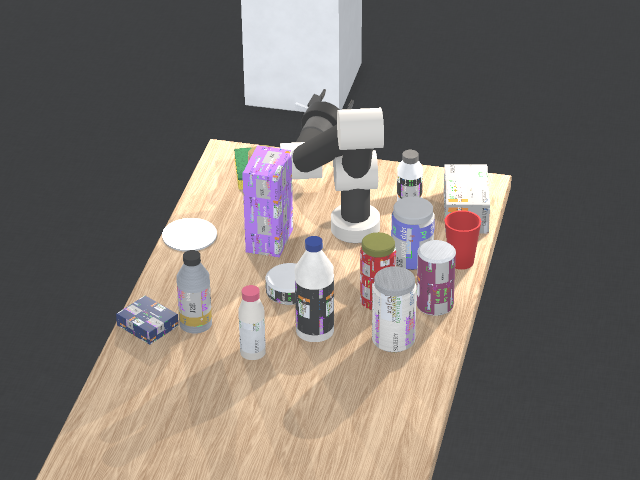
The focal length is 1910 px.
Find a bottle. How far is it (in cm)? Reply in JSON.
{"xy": [314, 293], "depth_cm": 323.6}
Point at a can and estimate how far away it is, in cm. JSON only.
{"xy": [435, 277], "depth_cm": 330.1}
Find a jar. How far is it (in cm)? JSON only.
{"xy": [411, 229], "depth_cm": 340.4}
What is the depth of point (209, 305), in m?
3.307
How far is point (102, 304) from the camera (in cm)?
454.6
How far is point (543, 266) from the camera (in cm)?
465.2
